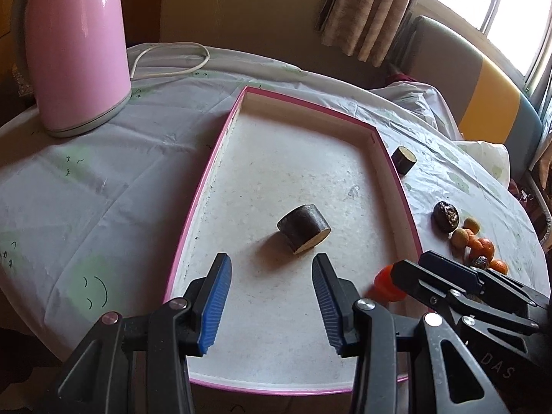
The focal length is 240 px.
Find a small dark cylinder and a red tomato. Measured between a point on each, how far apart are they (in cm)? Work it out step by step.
Small dark cylinder: pixel (305, 227), depth ≈ 16.0 cm
Red tomato: pixel (383, 284), depth ≈ 15.7 cm
Gap in the image plane ≈ 7.8 cm
Depth gap = 16.0 - 15.7 = 0.3 cm
Straight-line distance = sqrt(gap in the image plane^2 + depth gap^2) = sqrt(7.8^2 + 0.3^2) = 7.8 cm
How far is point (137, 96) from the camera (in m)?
0.280
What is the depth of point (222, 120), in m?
0.269
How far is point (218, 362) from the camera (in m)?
0.115
